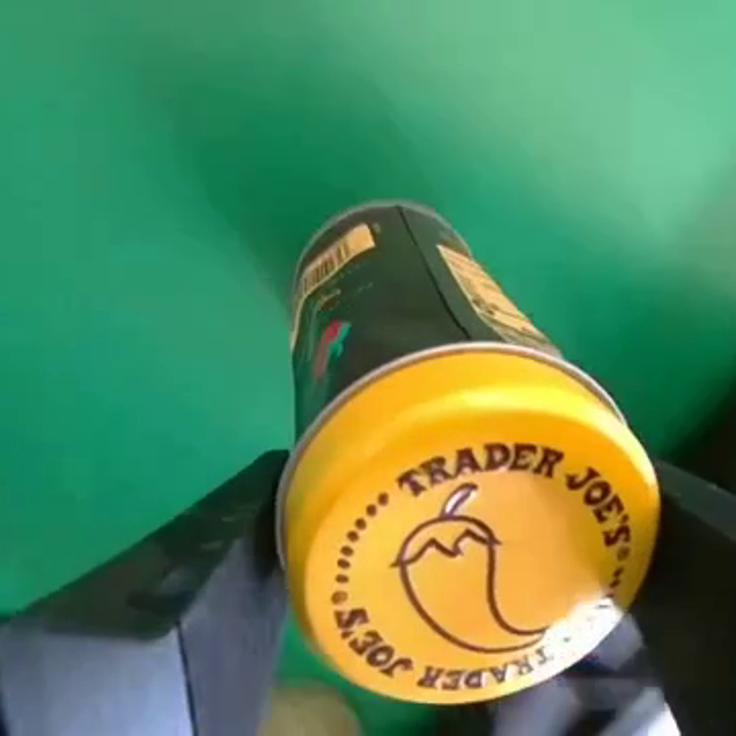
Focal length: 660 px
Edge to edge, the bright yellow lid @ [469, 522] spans 4 cm.
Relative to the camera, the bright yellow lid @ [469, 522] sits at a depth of 8 cm.
